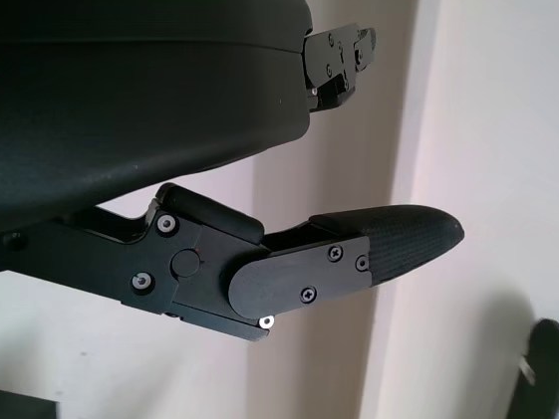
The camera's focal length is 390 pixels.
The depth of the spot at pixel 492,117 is 385 millimetres.
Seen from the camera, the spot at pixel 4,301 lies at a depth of 198 millimetres.
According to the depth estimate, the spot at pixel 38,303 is 221 millimetres from the camera.
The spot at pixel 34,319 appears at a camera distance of 220 millimetres.
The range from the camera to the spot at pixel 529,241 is 421 millimetres.
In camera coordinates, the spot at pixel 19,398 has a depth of 191 millimetres.
